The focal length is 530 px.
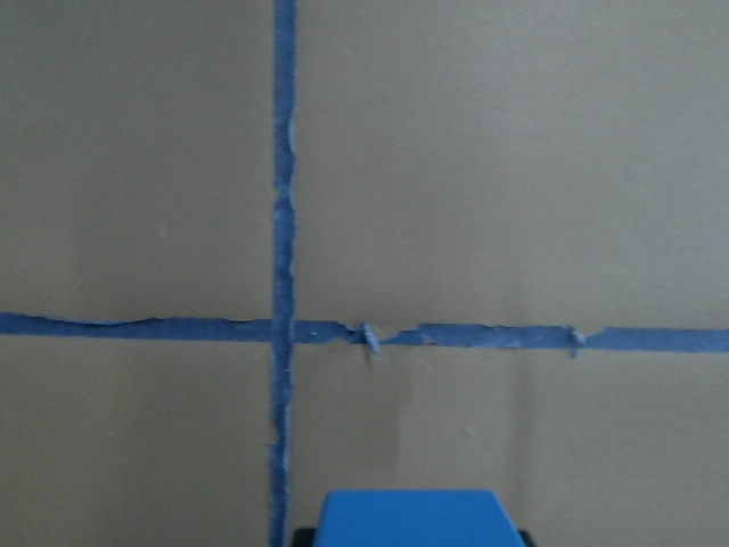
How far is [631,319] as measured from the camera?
224 millimetres

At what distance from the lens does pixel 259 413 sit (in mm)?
227

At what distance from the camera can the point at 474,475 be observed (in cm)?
22.3

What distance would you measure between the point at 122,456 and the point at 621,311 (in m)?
0.224

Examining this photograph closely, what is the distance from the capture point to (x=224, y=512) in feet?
0.739

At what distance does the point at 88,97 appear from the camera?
0.237 metres

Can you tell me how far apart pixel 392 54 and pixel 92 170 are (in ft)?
0.470

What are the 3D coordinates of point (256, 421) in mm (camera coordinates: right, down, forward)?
(-47, 64, 227)

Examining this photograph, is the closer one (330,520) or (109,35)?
(330,520)

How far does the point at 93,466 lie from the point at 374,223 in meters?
0.161

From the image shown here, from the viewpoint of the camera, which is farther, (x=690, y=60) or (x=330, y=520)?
(x=690, y=60)

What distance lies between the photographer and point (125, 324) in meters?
0.231

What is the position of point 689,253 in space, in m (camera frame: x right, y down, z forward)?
(0.138, -0.008, 0.224)

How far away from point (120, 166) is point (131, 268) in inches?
1.80

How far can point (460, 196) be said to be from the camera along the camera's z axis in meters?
0.229

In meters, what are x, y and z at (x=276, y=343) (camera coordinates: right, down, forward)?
(-0.039, 0.031, 0.228)

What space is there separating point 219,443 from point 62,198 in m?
0.129

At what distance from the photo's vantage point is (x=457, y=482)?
223 mm

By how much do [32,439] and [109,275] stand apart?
7.9 cm

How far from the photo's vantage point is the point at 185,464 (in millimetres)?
227
